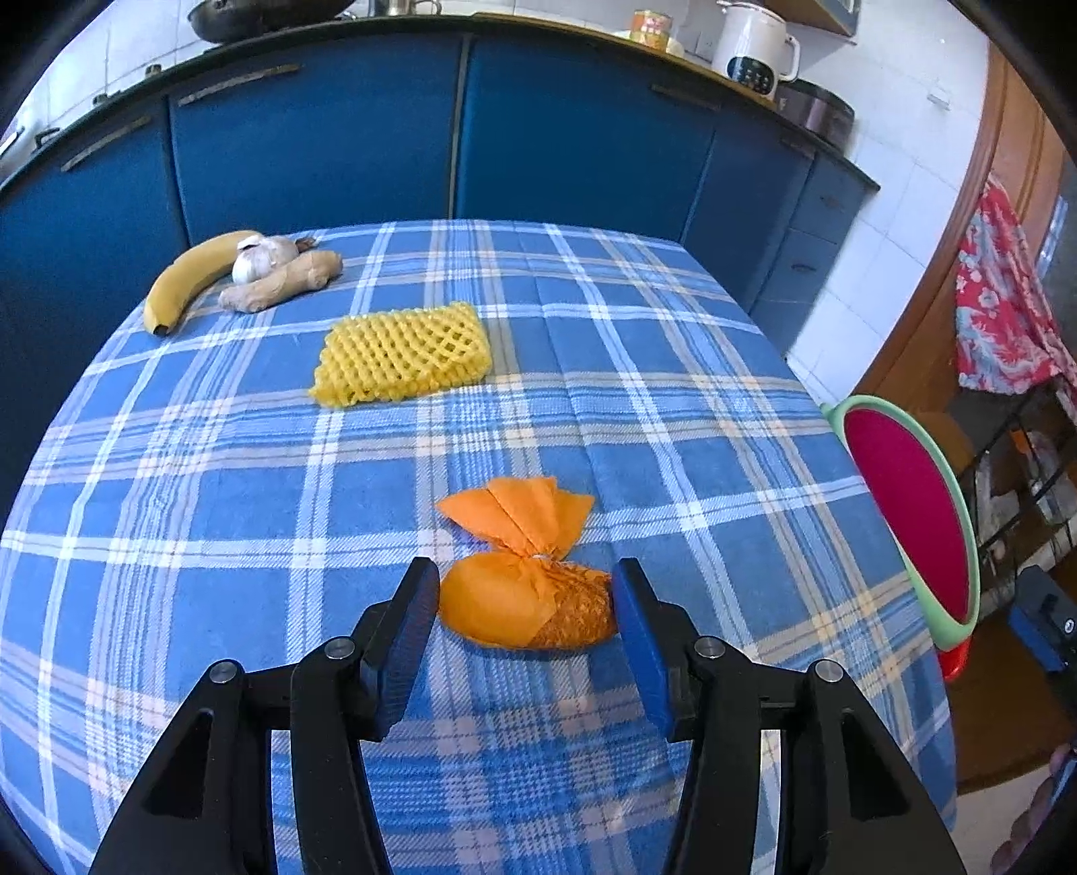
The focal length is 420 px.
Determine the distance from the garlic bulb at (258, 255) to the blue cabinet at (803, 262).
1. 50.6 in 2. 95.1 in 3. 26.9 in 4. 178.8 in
1

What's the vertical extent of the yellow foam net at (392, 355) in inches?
0.7 in

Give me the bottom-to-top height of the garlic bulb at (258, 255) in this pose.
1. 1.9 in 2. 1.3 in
2

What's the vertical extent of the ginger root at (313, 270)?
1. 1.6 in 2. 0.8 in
2

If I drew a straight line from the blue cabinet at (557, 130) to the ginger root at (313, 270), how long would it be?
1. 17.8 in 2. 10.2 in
1

